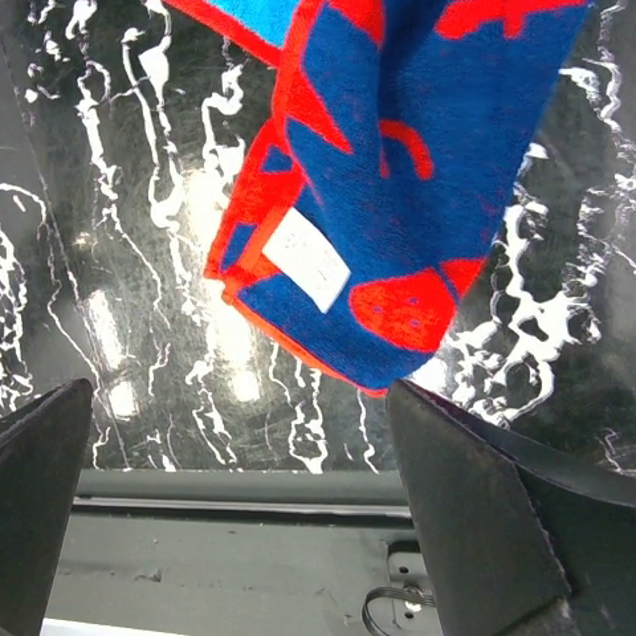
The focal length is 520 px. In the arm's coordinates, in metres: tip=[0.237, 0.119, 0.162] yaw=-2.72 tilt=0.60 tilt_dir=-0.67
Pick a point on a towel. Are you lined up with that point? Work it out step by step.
Towel: at (354, 264)
Where the gripper would land if lowered straight down: (317, 276)
Error right in the picture ≈ 0.018 m
Error up in the picture ≈ 0.009 m
Picture right, in the arm's axes = (cos(yaw), sin(yaw)) = (cos(-2.72), sin(-2.72)) = (-0.912, -0.409)
Picture up, in the arm's axes = (-sin(yaw), cos(yaw)) = (0.409, -0.912)
Move = error right * picture right + error up * picture up = 0.018 * (-0.912, -0.409) + 0.009 * (0.409, -0.912) = (-0.013, -0.016) m
New position = tip + move = (0.237, 0.119) + (-0.013, -0.016) = (0.224, 0.103) m
Length of the move = sqrt((-0.013)^2 + (-0.016)^2) = 0.021 m
Lined up (within 0.02 m)? 0.021 >= 0.02, so no
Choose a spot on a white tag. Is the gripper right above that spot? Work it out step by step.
White tag: at (298, 248)
Where the gripper would land if lowered straight down: (317, 276)
Error right in the picture ≈ -0.011 m
Error up in the picture ≈ 0.014 m
Picture right, in the arm's axes = (cos(yaw), sin(yaw)) = (cos(-2.72), sin(-2.72)) = (-0.912, -0.409)
Picture up, in the arm's axes = (-sin(yaw), cos(yaw)) = (0.409, -0.912)
Move = error right * picture right + error up * picture up = -0.011 * (-0.912, -0.409) + 0.014 * (0.409, -0.912) = (0.016, -0.008) m
New position = tip + move = (0.237, 0.119) + (0.016, -0.008) = (0.253, 0.111) m
Length of the move = sqrt(0.016^2 + (-0.008)^2) = 0.018 m
Lined up (within 0.02 m)? 0.018 < 0.02, so yes
